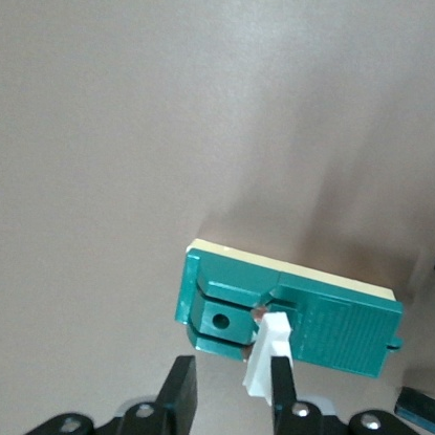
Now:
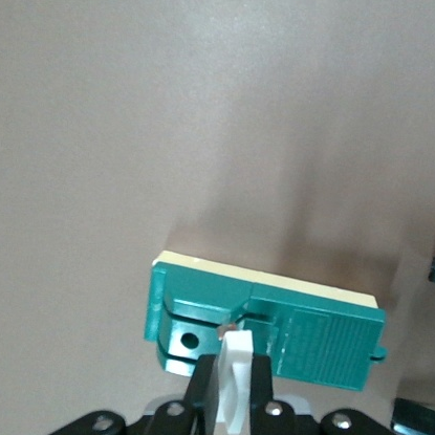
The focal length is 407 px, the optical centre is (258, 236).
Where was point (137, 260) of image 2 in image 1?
[171, 247]
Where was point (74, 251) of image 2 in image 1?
[110, 235]
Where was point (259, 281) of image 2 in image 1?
[284, 270]
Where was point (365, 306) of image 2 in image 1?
[384, 298]
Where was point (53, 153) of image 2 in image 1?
[96, 143]
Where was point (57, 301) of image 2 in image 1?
[91, 282]
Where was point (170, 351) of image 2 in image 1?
[201, 330]
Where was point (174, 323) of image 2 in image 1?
[207, 304]
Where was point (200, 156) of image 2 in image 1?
[235, 152]
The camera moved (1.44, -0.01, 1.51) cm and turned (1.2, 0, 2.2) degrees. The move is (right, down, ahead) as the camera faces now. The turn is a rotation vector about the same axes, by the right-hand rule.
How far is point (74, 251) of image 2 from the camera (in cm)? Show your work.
In image 1: (110, 235)
Lens distortion: small
Corrected for the turn = (110, 235) rotated by (-1.2, 0, -2.2) degrees = (110, 249)
Disparity in x = 110 − 74 = 36 px
Pixels from centre = 110 − 258 = -148 px
Depth = (focal length × move right − pixels from centre × move ahead) ÷ disparity = (407 × 1.44 − (-148) × 1.51) ÷ 36 = (586.08 − (-223.48)) ÷ 36 = 809.56 ÷ 36 = 22.5 cm
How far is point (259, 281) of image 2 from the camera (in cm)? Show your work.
In image 1: (284, 270)
Lens distortion: small
Corrected for the turn = (284, 270) rotated by (-1.2, 0, -2.2) degrees = (286, 278)
Disparity in x = 286 − 259 = 27 px
Pixels from centre = 286 − 258 = 28 px
Depth = (focal length × move right − pixels from centre × move ahead) ÷ disparity = (407 × 1.44 − 28 × 1.51) ÷ 27 = (586.08 − 42.28) ÷ 27 = 543.8 ÷ 27 = 20.1 cm
